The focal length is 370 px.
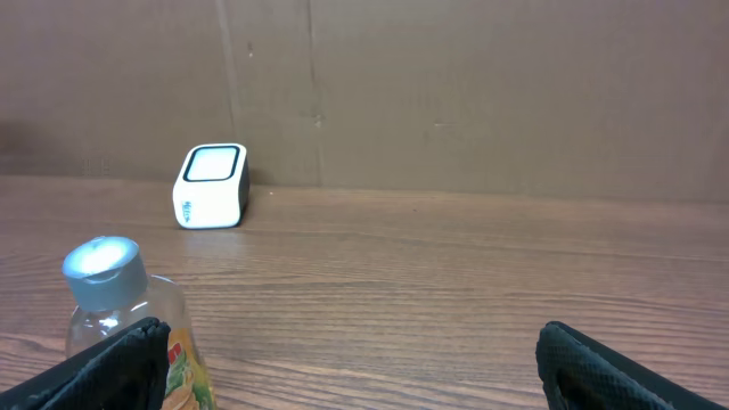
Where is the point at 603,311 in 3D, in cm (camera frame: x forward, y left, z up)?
(36.1, -23.9, -10.7)

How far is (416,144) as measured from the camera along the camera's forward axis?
0.601m

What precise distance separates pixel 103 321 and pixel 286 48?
0.489m

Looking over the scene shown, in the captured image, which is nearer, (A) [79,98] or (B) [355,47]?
(B) [355,47]

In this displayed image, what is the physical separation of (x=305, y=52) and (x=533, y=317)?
474 mm

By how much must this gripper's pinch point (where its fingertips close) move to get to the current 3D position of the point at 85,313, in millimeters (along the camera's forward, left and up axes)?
(86, 136, -20)

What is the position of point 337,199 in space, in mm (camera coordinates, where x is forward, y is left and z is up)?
(604, 38, 6)

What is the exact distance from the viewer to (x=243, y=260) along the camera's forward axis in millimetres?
451

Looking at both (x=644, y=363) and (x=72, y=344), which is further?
(x=644, y=363)

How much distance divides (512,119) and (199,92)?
0.508 m

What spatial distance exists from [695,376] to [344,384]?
28.1 cm

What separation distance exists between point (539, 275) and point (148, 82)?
2.191ft

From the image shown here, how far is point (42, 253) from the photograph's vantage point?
1.548 feet

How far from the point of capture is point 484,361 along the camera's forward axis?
31.0 cm

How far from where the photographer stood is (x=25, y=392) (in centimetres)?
6.0

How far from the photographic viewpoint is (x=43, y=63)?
644mm

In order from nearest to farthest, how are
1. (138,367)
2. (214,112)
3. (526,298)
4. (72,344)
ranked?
(138,367) < (72,344) < (526,298) < (214,112)

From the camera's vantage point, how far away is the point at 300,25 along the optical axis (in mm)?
551

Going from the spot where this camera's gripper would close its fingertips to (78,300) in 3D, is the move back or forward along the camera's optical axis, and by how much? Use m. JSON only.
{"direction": "forward", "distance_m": 0.082}

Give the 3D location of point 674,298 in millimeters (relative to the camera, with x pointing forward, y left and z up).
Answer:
(375, -322, -98)

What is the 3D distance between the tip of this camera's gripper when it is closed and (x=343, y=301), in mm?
296

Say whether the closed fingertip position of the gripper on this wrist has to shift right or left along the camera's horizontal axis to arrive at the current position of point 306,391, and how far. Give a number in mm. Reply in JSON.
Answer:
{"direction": "left", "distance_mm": 42}

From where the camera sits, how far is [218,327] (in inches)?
13.80

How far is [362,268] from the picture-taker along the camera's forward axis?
1.426 feet

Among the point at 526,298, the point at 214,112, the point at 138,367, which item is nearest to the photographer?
the point at 138,367

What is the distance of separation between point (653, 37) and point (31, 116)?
104.0 centimetres

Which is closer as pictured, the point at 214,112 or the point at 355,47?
the point at 355,47
